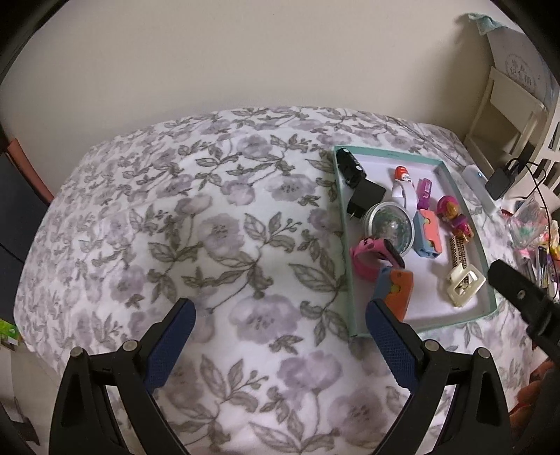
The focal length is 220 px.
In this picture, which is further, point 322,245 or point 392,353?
point 322,245

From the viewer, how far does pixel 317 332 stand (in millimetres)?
219

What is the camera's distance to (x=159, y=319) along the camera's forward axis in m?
0.232

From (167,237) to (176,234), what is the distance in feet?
0.054

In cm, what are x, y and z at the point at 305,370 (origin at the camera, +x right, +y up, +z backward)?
(2.8, -13.8, -19.9)

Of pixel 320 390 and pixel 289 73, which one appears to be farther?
pixel 289 73

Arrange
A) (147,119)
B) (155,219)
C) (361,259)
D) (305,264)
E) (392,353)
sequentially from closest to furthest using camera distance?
(392,353) → (361,259) → (305,264) → (155,219) → (147,119)

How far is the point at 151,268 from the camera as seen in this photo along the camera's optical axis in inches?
10.62

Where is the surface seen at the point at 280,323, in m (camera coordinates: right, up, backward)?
(0.002, -0.092, -0.227)

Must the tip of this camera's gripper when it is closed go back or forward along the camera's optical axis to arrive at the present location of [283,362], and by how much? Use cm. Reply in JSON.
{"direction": "forward", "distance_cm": 7.4}

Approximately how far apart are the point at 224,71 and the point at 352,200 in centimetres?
45.9

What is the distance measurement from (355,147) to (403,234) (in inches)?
7.17

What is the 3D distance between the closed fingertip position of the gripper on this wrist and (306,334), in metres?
0.116

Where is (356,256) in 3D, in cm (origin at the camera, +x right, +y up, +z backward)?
(8.5, -1.7, -22.7)

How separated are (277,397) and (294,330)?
79 millimetres

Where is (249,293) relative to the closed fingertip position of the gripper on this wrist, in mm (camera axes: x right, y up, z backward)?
(-34, -28, -116)

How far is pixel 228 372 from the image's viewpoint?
200 millimetres

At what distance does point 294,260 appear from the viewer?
0.870 ft

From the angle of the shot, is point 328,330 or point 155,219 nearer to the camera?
point 328,330

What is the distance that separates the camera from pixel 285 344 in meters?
0.215

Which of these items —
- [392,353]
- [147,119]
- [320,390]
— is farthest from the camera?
[147,119]

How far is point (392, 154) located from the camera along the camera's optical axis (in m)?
0.326

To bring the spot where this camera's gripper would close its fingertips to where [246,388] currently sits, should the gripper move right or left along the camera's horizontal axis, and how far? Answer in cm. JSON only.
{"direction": "left", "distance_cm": 3.5}

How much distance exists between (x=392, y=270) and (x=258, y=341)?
15.9 cm

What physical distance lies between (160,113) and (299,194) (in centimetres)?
53.0

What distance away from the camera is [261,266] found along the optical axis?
0.865 feet

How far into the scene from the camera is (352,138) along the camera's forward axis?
0.386 m
